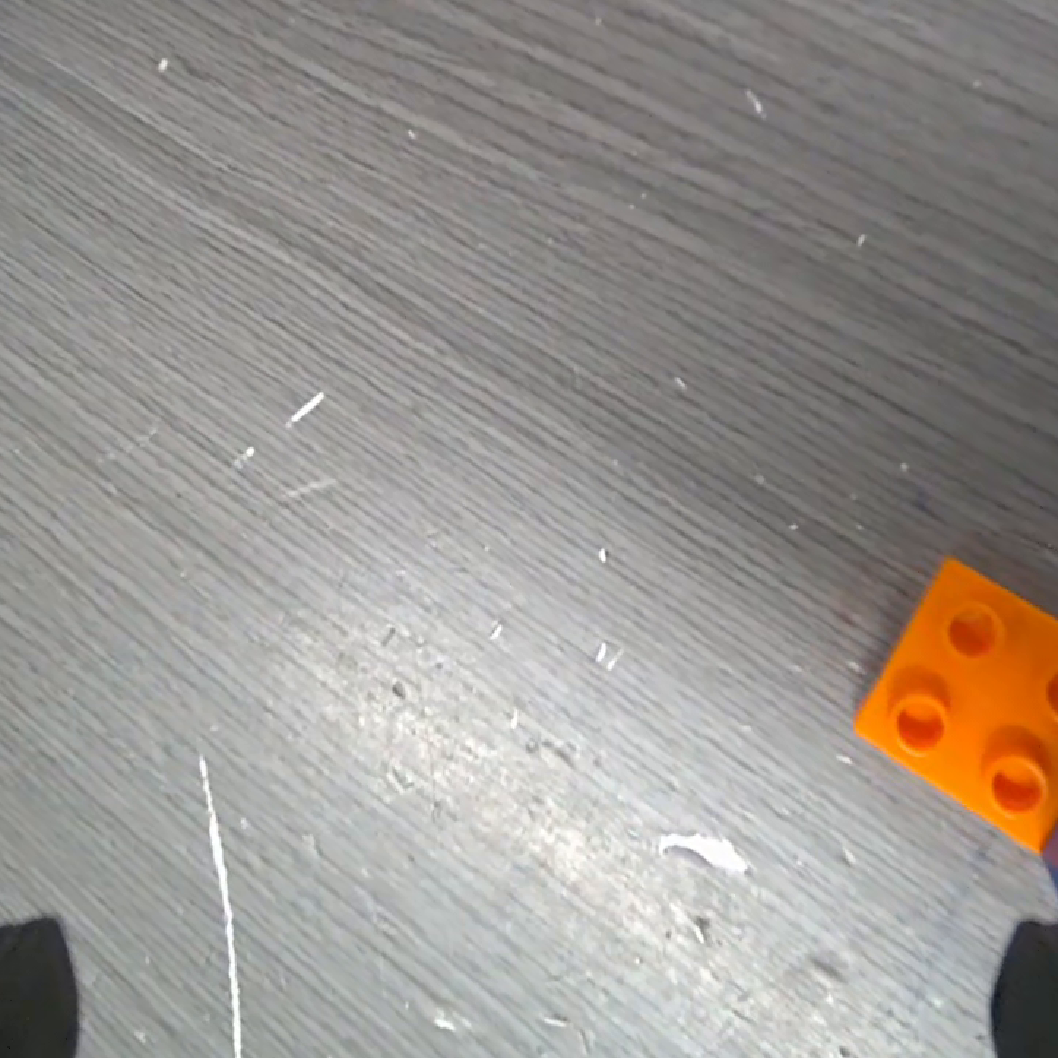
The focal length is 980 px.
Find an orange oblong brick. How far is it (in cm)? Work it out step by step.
Pixel: (1000, 699)
Edges: (940, 789), (1048, 615)
Apparent span = √((1048 - 940)² + (789 - 615)²) = 205 px
True span ≈ 3.1 cm
Distance = focal length × true span / apparent span = 980 × 3.1 / 205 = 14.8 cm
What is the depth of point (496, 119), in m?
0.195
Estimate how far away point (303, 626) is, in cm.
20.7
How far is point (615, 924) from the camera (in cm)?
18.5
